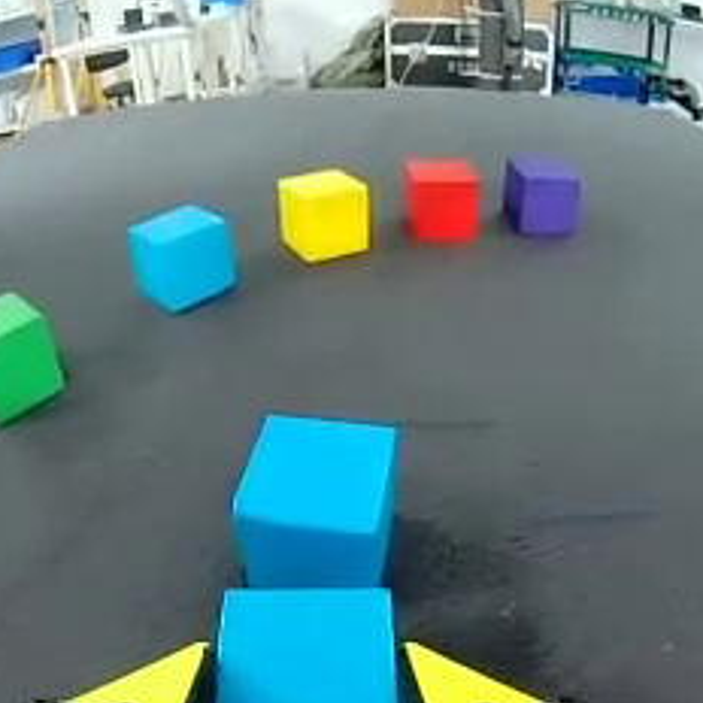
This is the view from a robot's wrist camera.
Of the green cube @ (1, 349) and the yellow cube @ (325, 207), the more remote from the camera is the yellow cube.
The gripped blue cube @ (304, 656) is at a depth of 9.7 centimeters.
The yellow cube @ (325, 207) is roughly 3.8 centimeters across.
